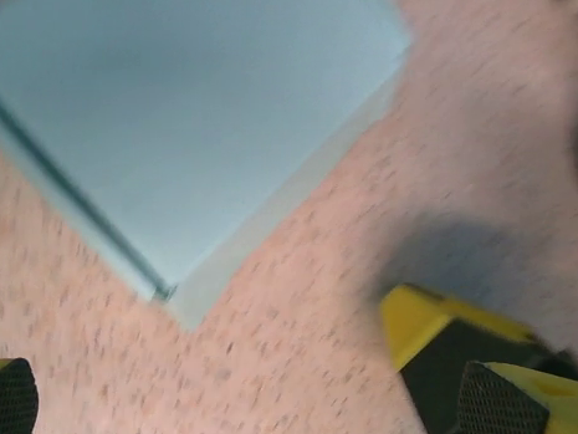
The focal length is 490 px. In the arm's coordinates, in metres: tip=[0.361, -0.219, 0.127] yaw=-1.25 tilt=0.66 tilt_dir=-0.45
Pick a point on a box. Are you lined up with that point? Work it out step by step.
Box: pixel (184, 75)
Going straight down, the gripper lands at: (113, 288)
Offset right in the picture ≈ 0.015 m
Offset up in the picture ≈ 0.078 m
Picture right, in the arm's axes = (cos(yaw), sin(yaw)) = (cos(-1.25), sin(-1.25)) = (0.315, -0.949)
Picture up, in the arm's axes = (-sin(yaw), cos(yaw)) = (0.949, 0.315)
Move = offset right · picture right + offset up · picture up = 0.015 · (0.315, -0.949) + 0.078 · (0.949, 0.315) = (0.079, 0.010) m
Goal = tip + move = (0.361, -0.219) + (0.079, 0.010) = (0.440, -0.209) m
Length of the move = √(0.079² + 0.010²) = 0.080 m
Lined up (within 0.02 m)? 0.080 ≥ 0.02, so no
